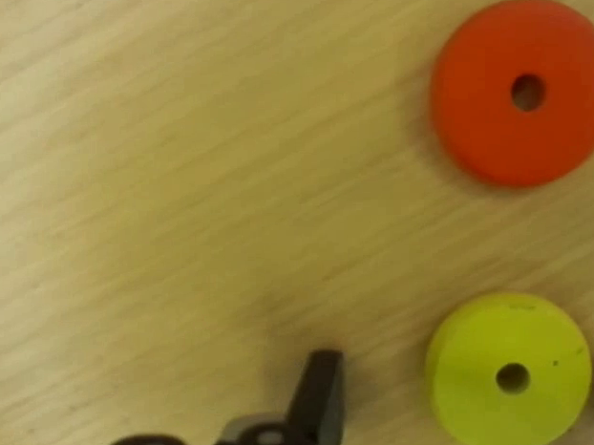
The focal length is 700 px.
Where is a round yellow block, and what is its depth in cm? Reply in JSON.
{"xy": [506, 368], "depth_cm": 15.7}
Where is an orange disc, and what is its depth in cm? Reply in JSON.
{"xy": [523, 74], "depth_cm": 13.7}
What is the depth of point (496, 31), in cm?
13.5
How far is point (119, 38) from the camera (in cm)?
14.3
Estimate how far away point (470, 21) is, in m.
0.137
